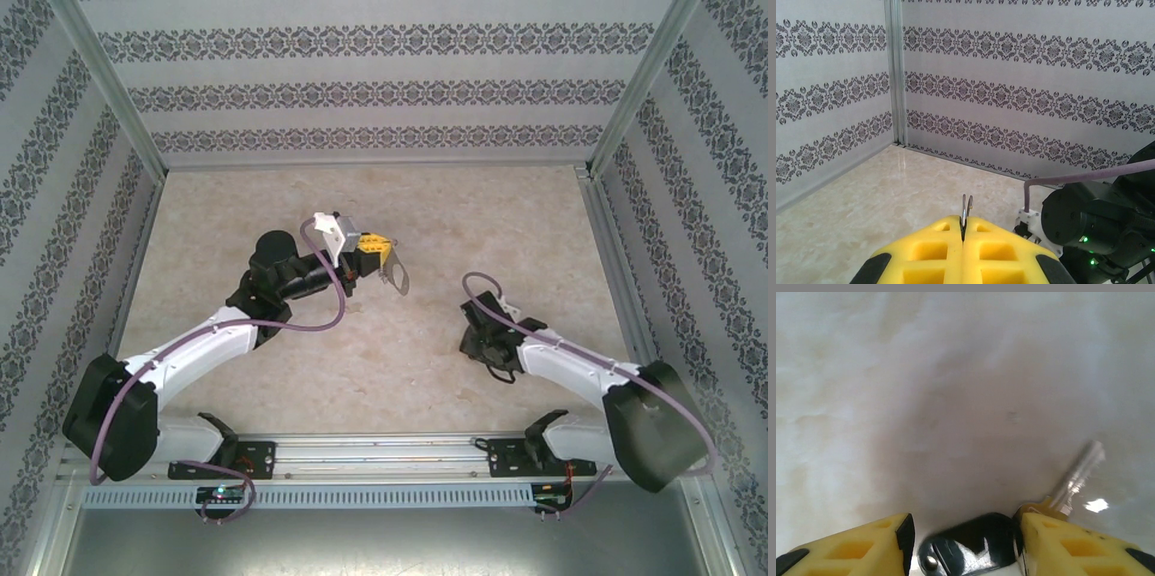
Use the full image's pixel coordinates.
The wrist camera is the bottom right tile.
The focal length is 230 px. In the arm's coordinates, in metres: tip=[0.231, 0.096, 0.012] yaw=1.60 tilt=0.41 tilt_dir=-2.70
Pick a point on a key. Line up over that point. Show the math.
Key: pixel (1073, 482)
Going straight down, the gripper lands at: (968, 522)
Offset right in the image ≈ 0.041 m
Offset up in the image ≈ 0.017 m
Image right, in the arm's axes = (cos(yaw), sin(yaw)) = (cos(1.60), sin(1.60)) = (-0.029, 1.000)
Image up, in the arm's axes = (-sin(yaw), cos(yaw)) = (-1.000, -0.029)
Move = offset right * image right + offset up * image up = 0.041 * (-0.029, 1.000) + 0.017 * (-1.000, -0.029) = (-0.018, 0.041) m
Goal = tip + move = (0.231, 0.096) + (-0.018, 0.041) = (0.213, 0.137) m
Distance to move = sqrt((-0.018)^2 + 0.041^2) = 0.045 m
Lined up before moving (within 0.02 m)? 0.045 >= 0.02, so no
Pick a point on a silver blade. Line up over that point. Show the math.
Silver blade: pixel (1079, 471)
Going straight down, the gripper lands at: (968, 522)
Offset right in the image ≈ 0.043 m
Offset up in the image ≈ 0.022 m
Image right, in the arm's axes = (cos(yaw), sin(yaw)) = (cos(1.60), sin(1.60)) = (-0.029, 1.000)
Image up, in the arm's axes = (-sin(yaw), cos(yaw)) = (-1.000, -0.029)
Move = offset right * image right + offset up * image up = 0.043 * (-0.029, 1.000) + 0.022 * (-1.000, -0.029) = (-0.023, 0.042) m
Goal = tip + move = (0.231, 0.096) + (-0.023, 0.042) = (0.208, 0.138) m
Distance to move = sqrt((-0.023)^2 + 0.042^2) = 0.048 m
Lined up before moving (within 0.02 m)? 0.048 >= 0.02, so no
